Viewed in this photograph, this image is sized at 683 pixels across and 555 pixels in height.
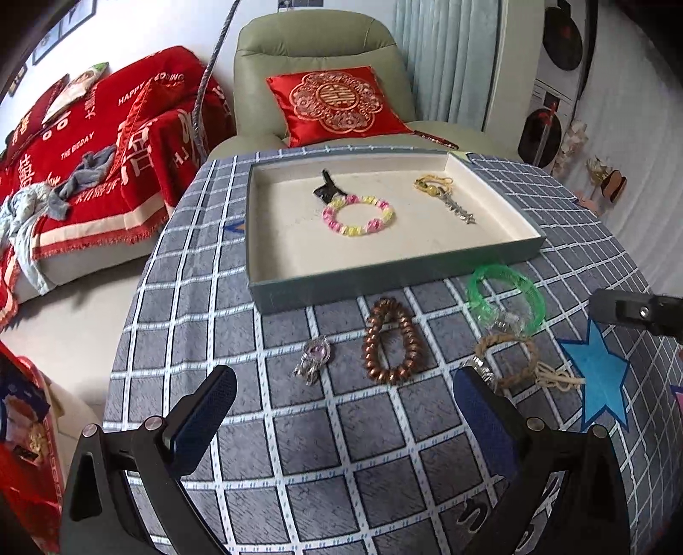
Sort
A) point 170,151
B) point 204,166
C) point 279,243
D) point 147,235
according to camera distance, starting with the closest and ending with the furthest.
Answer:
point 279,243
point 204,166
point 170,151
point 147,235

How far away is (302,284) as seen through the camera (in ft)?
0.56

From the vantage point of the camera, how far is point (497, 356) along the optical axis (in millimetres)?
168

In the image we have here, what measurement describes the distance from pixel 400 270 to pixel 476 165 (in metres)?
0.37

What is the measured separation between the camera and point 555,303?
0.20m

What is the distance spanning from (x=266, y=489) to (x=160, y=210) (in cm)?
85.1

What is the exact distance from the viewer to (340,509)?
10.8 centimetres

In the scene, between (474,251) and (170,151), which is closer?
(474,251)

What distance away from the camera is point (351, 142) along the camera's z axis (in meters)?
0.69

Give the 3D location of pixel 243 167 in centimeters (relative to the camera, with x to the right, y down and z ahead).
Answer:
(-15.9, -19.5, 36.1)

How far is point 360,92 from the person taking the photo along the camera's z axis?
71.7 centimetres

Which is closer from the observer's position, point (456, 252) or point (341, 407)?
point (341, 407)

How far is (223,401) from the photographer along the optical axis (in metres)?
0.09

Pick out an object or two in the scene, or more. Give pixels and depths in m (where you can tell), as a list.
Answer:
- shallow cream-lined tray (384, 273): 0.185 m
- red cushion (337, 103): 0.695 m
- green bangle (506, 299)
- pink-yellow bead bracelet (359, 216)
- red-covered sofa (86, 141)
- braided rope bracelet (512, 359)

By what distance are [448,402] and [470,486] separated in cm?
5.9

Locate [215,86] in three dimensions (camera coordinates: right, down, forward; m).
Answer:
(-0.663, -1.057, 0.919)

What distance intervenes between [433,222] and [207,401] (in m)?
0.26

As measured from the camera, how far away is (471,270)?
0.711ft
